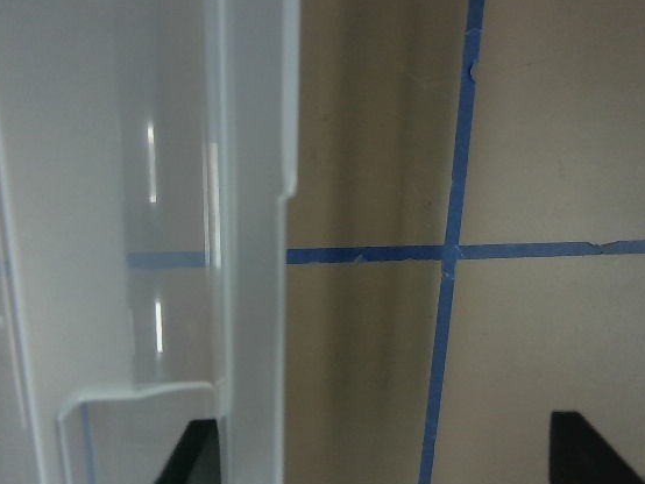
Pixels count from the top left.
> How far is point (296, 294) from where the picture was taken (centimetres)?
33.6 cm
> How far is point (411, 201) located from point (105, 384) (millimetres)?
214 mm
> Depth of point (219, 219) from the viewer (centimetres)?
31.3 cm
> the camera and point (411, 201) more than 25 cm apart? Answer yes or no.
Yes
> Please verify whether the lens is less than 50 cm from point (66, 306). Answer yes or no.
Yes
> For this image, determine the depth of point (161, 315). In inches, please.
12.7 in
